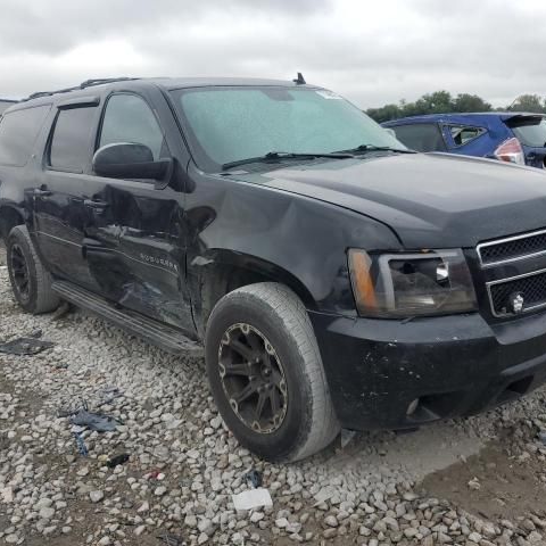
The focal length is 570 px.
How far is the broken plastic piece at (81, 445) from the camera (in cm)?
302.0
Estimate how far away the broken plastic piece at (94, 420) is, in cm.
325.0
